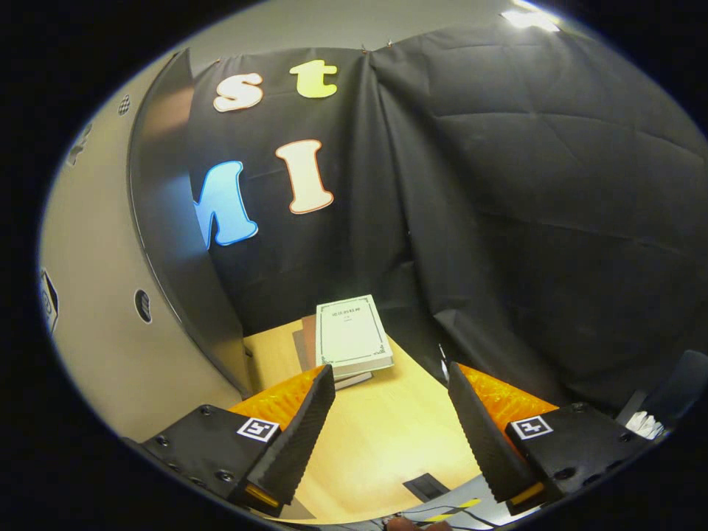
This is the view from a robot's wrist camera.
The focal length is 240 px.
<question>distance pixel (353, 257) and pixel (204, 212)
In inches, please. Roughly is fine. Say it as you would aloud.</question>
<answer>Twenty-three inches</answer>
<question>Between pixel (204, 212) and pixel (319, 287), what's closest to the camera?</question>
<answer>Pixel (204, 212)</answer>
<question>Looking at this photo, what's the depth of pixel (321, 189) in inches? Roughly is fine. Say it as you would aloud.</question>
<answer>Thirty-three inches</answer>
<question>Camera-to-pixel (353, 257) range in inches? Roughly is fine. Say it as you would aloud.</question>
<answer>Thirty-seven inches</answer>
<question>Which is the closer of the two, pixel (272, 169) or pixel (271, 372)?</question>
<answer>Pixel (271, 372)</answer>
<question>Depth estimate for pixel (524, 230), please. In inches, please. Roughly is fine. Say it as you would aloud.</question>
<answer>Twenty inches</answer>
